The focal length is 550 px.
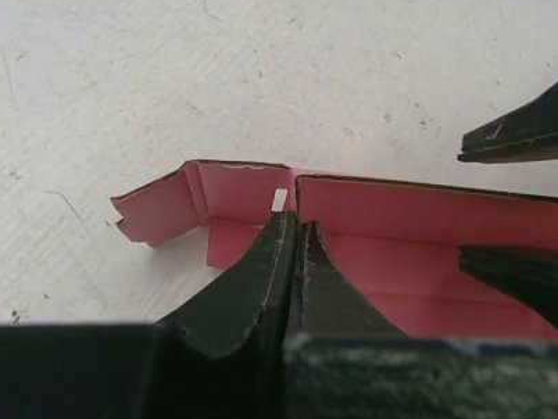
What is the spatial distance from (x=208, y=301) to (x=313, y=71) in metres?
0.193

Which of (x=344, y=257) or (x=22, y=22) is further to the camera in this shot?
(x=22, y=22)

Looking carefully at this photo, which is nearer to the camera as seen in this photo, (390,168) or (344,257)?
(344,257)

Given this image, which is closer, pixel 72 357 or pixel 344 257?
pixel 72 357

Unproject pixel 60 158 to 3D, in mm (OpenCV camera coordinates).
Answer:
(-92, -22, 235)

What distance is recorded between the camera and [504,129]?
14.1 centimetres

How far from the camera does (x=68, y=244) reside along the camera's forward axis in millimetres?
223

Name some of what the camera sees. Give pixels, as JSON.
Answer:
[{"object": "box", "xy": [430, 231]}]

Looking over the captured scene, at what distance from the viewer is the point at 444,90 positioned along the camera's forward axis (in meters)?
0.265

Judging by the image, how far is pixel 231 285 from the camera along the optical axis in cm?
9.6

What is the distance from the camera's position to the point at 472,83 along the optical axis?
0.880ft

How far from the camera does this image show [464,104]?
0.263m

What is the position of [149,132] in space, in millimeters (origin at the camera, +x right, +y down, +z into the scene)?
(-57, -34, 243)

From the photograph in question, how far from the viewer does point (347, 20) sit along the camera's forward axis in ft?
0.904

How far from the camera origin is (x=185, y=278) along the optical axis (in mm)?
222

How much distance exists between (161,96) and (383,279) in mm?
129

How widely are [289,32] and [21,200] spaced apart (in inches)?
5.69

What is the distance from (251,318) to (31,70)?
0.702 feet
